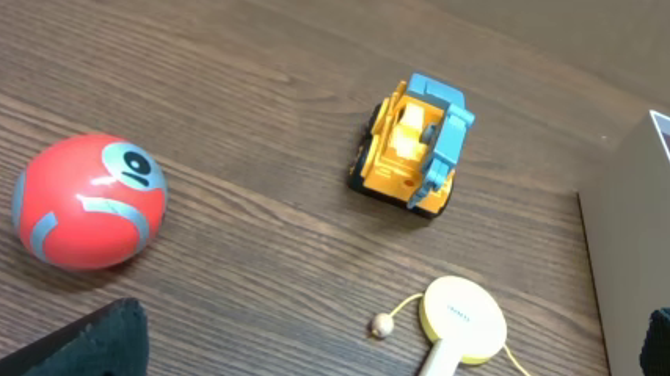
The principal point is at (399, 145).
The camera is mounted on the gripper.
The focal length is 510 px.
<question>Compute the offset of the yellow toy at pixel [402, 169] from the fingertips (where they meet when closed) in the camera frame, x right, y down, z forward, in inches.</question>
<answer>0.1, -0.8, 7.9</answer>
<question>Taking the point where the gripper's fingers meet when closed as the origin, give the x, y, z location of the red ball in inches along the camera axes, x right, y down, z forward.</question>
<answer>-4.8, -0.7, 4.2</answer>
